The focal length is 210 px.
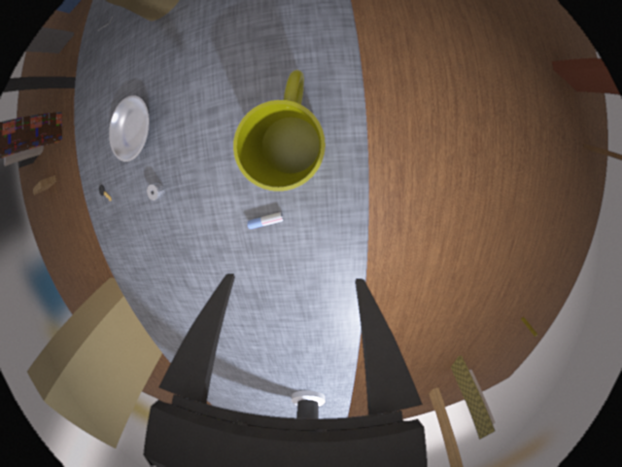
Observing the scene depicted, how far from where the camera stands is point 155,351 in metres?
1.29

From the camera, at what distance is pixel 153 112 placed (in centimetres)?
19.5

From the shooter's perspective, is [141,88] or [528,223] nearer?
[141,88]

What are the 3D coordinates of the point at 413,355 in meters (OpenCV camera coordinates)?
(0.953, 1.134, 1.570)

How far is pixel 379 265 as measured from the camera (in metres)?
1.16

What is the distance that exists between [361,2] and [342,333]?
53.79 inches

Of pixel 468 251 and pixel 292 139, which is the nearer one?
pixel 292 139

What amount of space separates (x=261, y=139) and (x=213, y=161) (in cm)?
6.9

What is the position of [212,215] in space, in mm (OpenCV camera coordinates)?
(-129, -24, 255)

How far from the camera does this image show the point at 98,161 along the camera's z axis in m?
0.22

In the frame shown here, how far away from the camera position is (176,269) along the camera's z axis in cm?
29.3

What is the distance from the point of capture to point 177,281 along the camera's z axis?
11.96 inches

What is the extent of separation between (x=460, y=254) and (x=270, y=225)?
134.8 centimetres

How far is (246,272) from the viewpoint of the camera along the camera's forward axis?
0.948 feet

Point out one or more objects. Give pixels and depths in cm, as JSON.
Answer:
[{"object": "gear", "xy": [155, 191], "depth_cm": 22.4}, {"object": "bowl", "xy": [129, 128], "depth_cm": 19.7}, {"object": "key", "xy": [104, 193], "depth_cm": 23.7}, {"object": "mug", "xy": [280, 141], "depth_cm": 21.4}, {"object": "battery", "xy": [265, 220], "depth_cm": 24.5}]

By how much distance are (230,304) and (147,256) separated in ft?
0.56

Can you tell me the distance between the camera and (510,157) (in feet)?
2.77

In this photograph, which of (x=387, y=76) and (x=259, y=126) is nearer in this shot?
(x=259, y=126)
